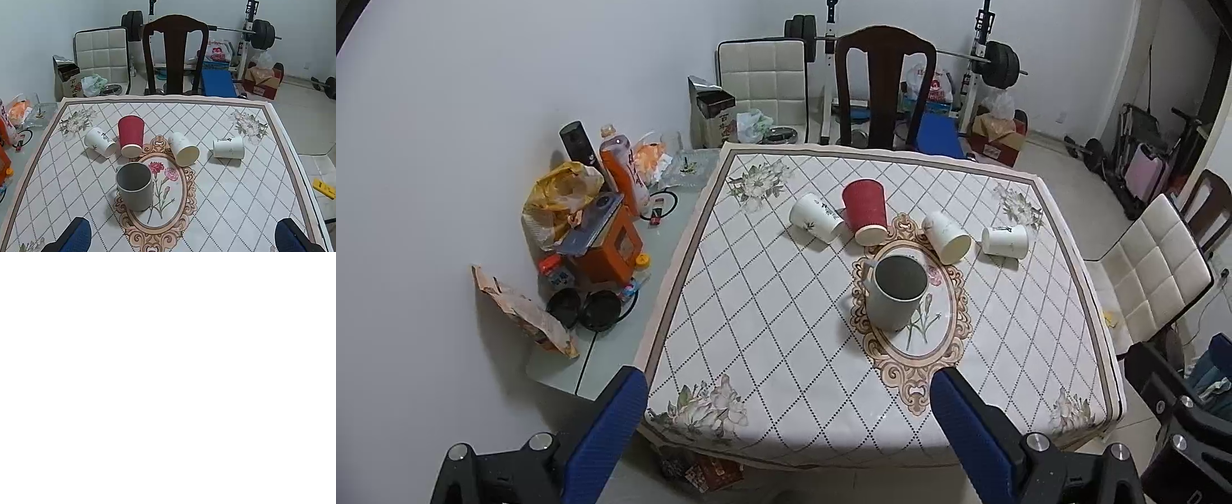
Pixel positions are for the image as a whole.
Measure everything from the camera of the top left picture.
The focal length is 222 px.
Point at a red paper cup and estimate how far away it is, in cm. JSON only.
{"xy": [131, 135], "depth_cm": 62.7}
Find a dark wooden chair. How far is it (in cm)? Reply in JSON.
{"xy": [175, 55], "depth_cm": 133.9}
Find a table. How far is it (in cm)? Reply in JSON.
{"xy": [238, 210], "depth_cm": 54.9}
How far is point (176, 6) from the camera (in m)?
1.935
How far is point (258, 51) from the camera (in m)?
2.090
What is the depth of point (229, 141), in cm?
63.5
